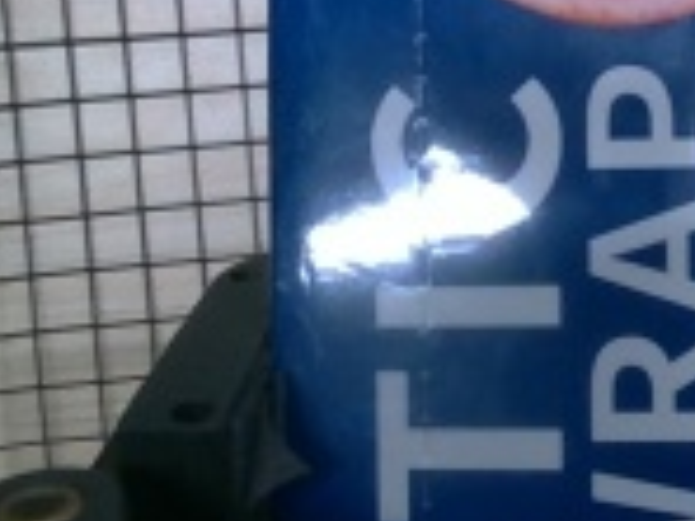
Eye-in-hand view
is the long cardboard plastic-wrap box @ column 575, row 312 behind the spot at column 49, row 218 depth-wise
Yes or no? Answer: no
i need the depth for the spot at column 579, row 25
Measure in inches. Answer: It's 3 in away.
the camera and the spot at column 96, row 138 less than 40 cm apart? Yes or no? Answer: yes
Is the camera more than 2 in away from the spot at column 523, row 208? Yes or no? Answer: yes
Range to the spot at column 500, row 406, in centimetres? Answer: About 7 cm from the camera.
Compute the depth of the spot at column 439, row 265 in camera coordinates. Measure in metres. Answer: Looks like 0.07 m.
